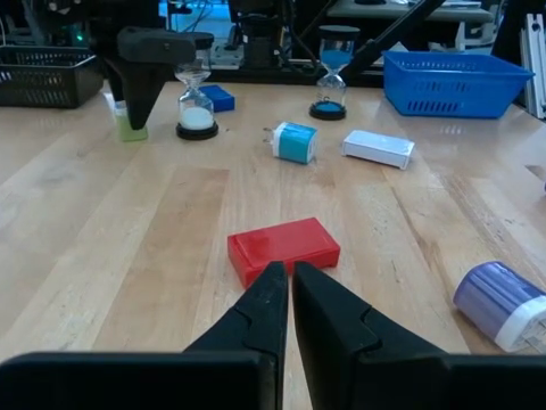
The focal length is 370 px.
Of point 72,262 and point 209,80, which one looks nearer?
point 72,262

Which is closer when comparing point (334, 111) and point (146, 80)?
point (146, 80)

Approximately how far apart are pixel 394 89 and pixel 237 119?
211 millimetres

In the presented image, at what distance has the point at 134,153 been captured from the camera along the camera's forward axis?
0.354m

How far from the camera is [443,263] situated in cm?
24.0

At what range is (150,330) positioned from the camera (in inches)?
7.26

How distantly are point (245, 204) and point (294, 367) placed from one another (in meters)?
0.141

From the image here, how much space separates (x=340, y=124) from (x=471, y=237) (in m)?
0.215

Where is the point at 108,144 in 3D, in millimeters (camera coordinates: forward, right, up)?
(369, -169, 62)

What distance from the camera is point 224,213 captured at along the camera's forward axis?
0.275 metres

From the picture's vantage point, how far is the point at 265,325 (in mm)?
67

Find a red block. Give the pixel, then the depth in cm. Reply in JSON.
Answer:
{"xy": [282, 247], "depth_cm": 22.1}

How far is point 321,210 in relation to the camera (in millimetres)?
286

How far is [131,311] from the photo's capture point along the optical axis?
19.4cm

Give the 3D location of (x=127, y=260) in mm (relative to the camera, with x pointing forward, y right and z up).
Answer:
(228, -92, -35)

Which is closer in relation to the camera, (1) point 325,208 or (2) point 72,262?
(2) point 72,262

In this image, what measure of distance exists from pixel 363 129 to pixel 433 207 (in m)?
0.162

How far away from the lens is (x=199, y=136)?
1.253 feet
